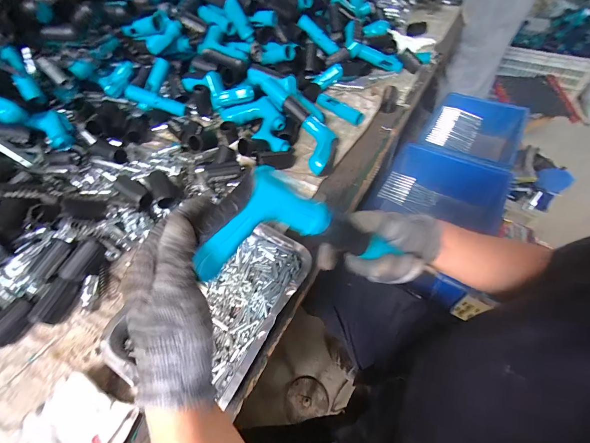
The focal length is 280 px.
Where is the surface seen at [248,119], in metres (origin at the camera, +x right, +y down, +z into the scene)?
(-0.098, -0.218, 0.595)

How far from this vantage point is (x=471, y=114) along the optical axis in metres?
1.00

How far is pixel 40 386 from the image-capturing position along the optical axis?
0.35 meters

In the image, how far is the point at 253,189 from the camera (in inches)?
8.83

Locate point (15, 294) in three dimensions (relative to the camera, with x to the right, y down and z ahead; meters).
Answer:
(-0.403, 0.105, 0.403)

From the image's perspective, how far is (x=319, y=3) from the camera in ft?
2.37

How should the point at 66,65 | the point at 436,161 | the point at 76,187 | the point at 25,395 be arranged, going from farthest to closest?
1. the point at 436,161
2. the point at 66,65
3. the point at 76,187
4. the point at 25,395

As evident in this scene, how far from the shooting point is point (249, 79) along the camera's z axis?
0.62 m

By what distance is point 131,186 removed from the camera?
0.48 m

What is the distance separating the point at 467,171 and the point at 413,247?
64.3cm

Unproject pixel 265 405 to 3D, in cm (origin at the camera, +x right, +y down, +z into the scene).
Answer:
(-9.3, 58.4, 88.9)

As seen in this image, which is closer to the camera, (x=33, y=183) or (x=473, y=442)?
(x=473, y=442)

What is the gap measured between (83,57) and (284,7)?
0.47 m

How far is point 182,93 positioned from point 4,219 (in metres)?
0.42

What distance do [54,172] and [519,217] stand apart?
1195 millimetres

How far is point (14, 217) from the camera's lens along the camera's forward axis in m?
0.44

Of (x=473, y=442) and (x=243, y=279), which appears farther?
(x=243, y=279)

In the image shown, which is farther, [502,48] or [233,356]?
[502,48]

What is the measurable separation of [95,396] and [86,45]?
656 millimetres

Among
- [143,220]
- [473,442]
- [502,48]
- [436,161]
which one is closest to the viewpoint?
[473,442]

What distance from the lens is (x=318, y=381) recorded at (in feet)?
2.76

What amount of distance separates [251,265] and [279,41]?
564mm

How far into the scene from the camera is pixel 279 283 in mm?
400
